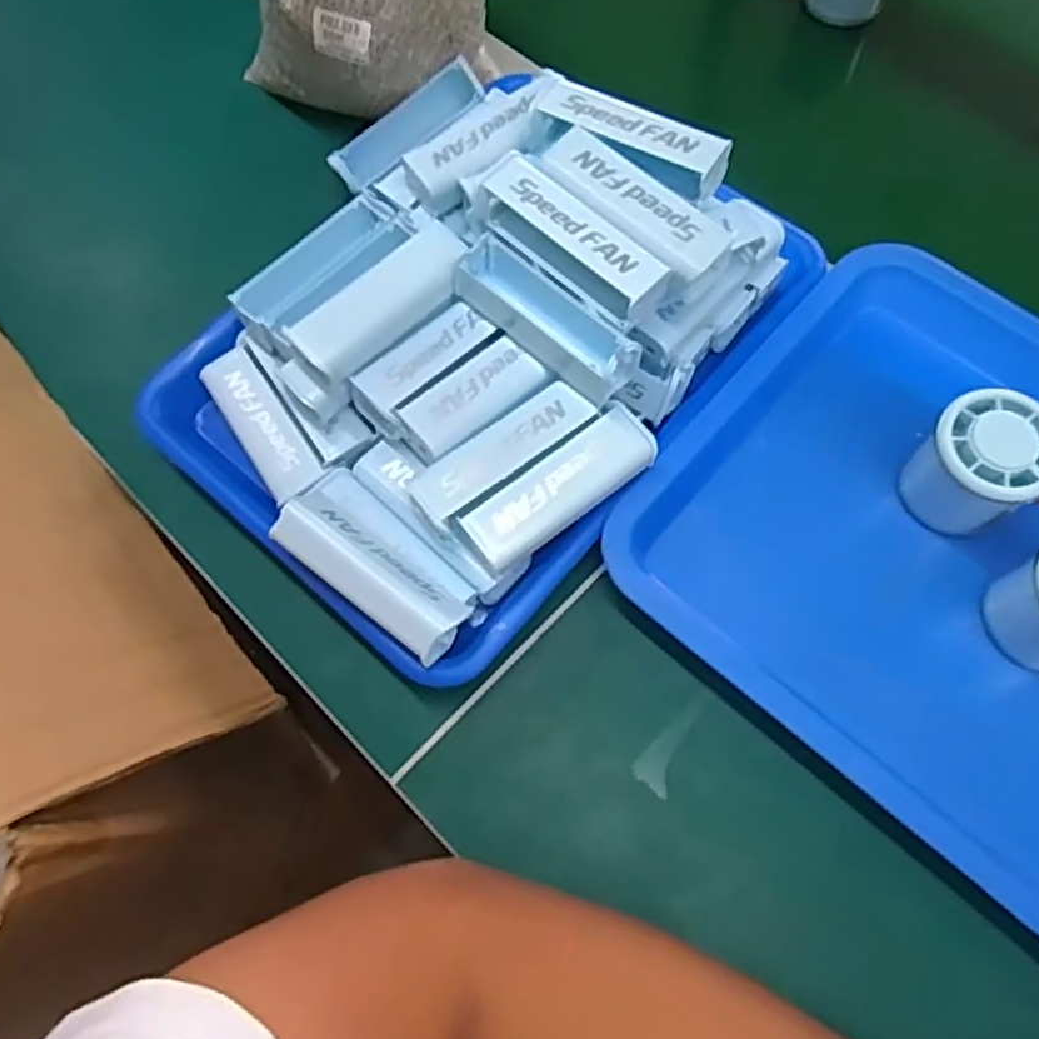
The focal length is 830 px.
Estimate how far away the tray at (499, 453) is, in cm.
43.2
